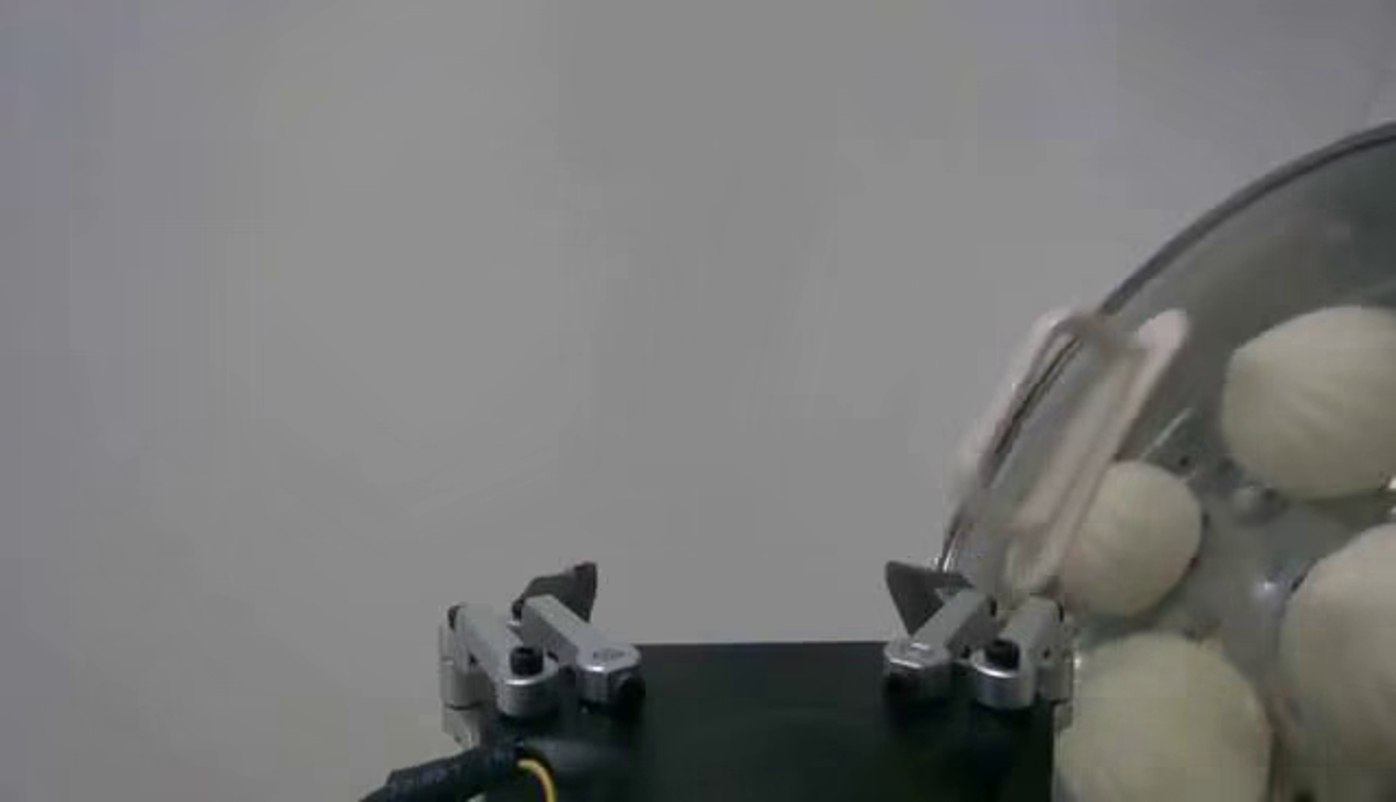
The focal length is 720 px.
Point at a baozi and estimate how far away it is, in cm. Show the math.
Pixel: (1318, 391)
Edges: (1306, 314), (1306, 497)
Size in pixels = 497 - 314 = 183 px
Physical size ≈ 7.1 cm
Depth = focal length × physical size / size in pixels = 720 × 7.1 / 183 = 27.9 cm
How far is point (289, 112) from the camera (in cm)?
59.7
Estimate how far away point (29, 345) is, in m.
0.575
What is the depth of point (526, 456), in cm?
59.5
